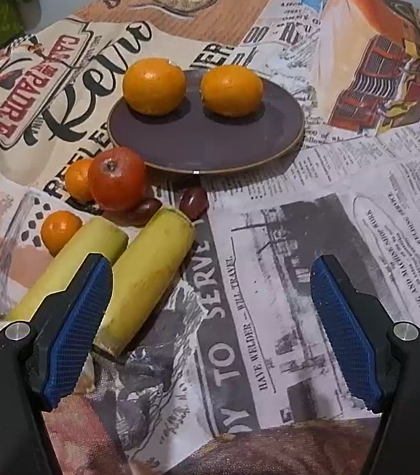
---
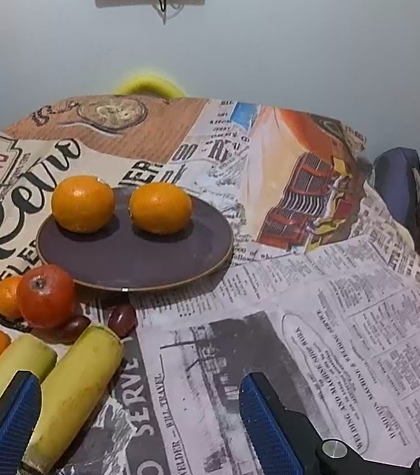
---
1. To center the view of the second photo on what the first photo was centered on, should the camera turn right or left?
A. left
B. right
A
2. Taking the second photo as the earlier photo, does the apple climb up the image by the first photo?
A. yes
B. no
A
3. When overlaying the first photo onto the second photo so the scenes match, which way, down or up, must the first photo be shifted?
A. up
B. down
B
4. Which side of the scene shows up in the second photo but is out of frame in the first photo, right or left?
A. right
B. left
A
